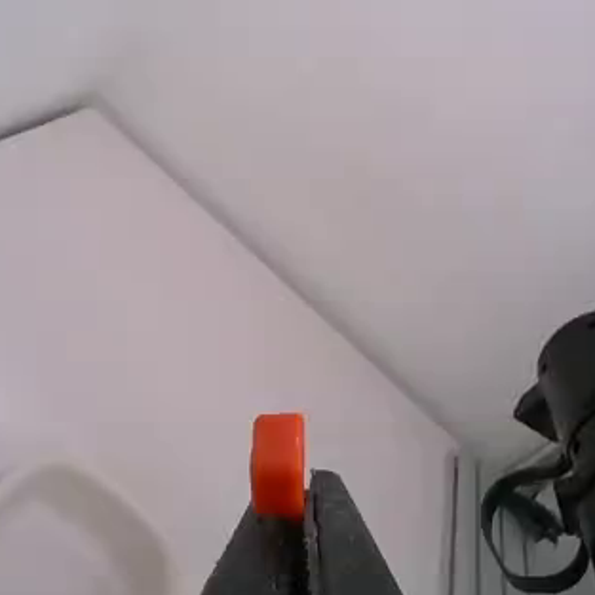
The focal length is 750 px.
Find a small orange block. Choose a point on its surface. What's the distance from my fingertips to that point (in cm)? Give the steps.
Where the fingertips would meet: at (299, 516), depth ~ 9.5 cm
Small orange block: at (276, 457), depth ~ 8.2 cm
Forward = object depth - fingertip depth = 8.2 - 9.5 = -1.3 cm
Right of the fingertips ~ -0.3 cm
Down from the fingertips ~ -1.1 cm
Total distance = sqrt(forward**2 + right**2 + down**2) = sqrt((-1.3)**2 + (-0.3)**2 + (-1.1)**2) = 1.7 cm
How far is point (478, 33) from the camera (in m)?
0.863
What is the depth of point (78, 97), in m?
0.957
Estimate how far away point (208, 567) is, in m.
0.596
